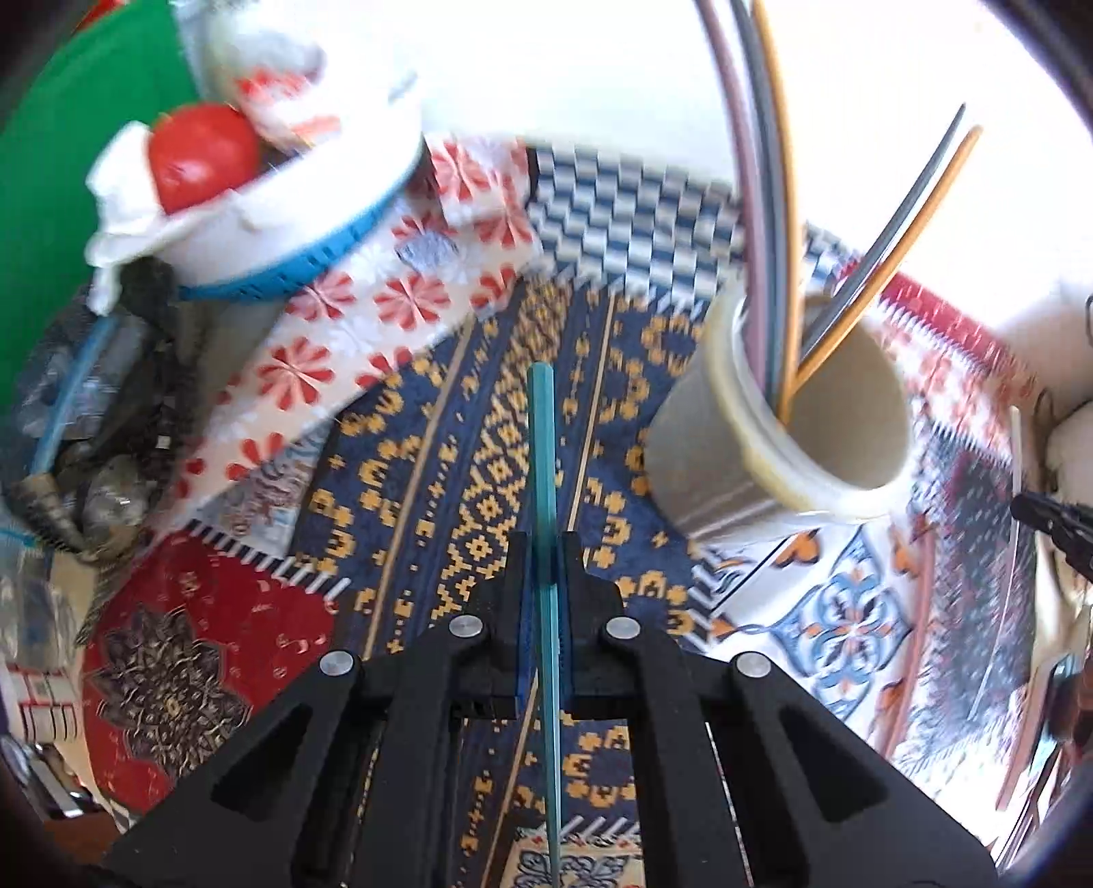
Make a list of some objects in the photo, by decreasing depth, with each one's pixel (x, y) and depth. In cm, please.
- blue plastic basket: [283, 279], 18.6 cm
- white ceramic cup: [719, 464], 12.2 cm
- dark gray stick: [851, 288], 11.7 cm

